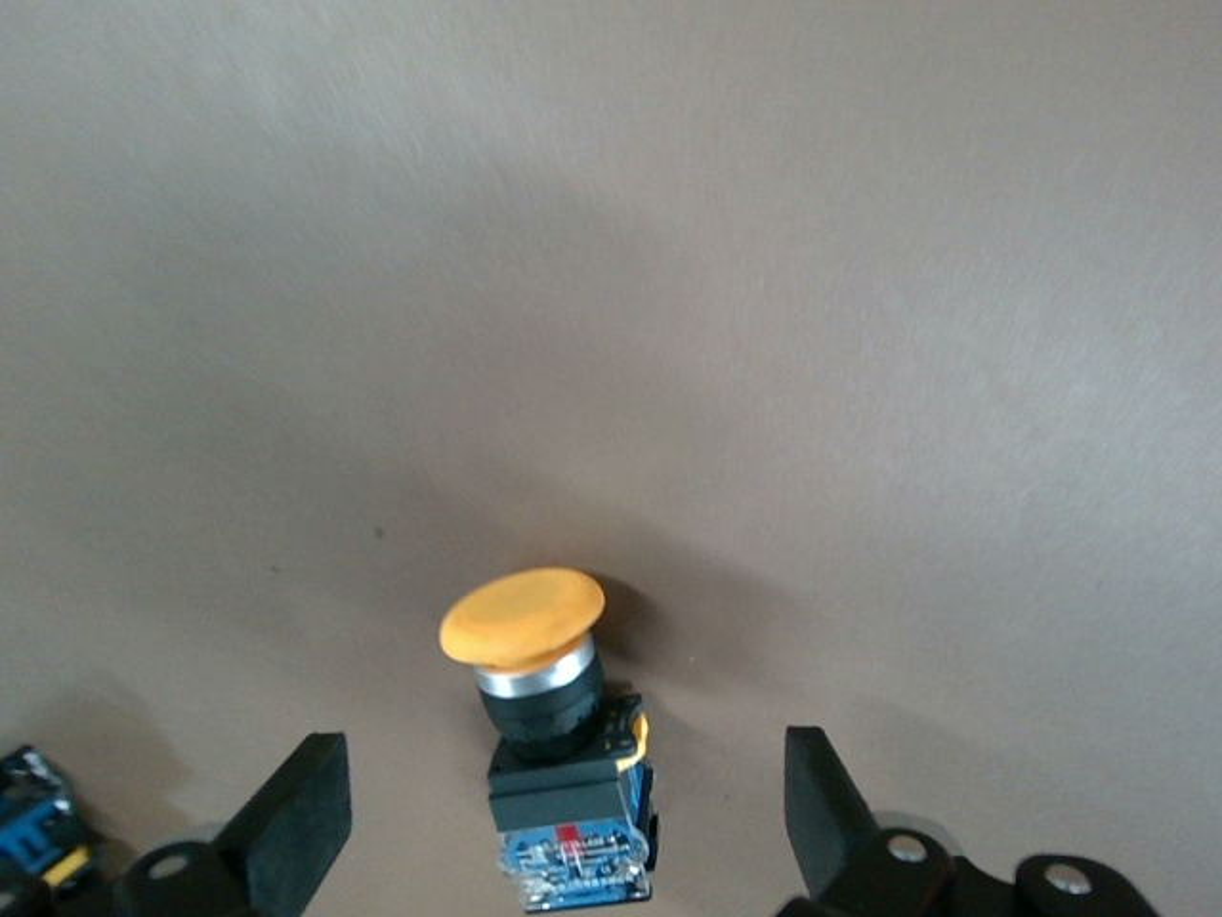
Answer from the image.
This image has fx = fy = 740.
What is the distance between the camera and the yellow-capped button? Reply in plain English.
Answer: The depth is 16.9 centimetres.
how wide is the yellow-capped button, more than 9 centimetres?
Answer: no
